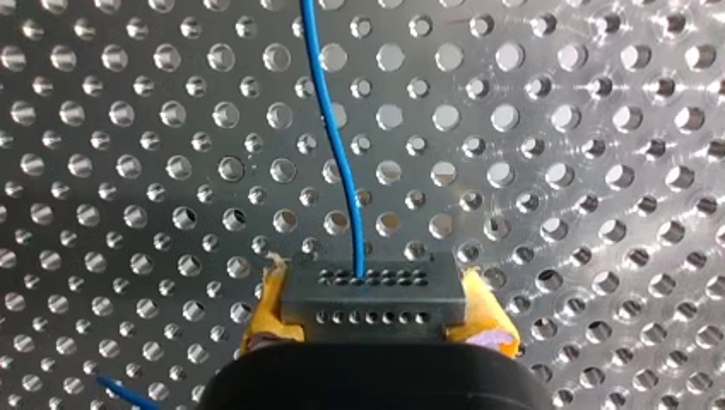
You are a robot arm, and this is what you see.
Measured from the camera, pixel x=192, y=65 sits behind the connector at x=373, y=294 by 6 cm.
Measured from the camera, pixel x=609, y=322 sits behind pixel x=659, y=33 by 3 cm.
